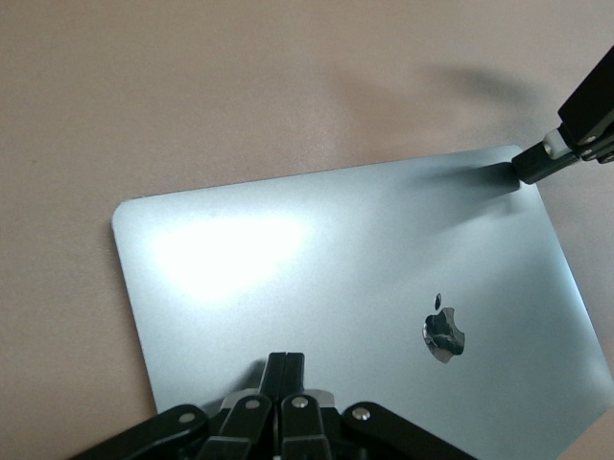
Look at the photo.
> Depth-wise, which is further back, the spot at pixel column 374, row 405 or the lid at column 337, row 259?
lid at column 337, row 259
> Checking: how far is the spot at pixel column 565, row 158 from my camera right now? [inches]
9.5
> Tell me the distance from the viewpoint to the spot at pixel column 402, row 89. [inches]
10.3
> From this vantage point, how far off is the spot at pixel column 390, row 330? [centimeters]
19.7
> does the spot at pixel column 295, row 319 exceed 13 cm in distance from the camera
Yes.
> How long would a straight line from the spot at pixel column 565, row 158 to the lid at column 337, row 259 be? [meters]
0.172
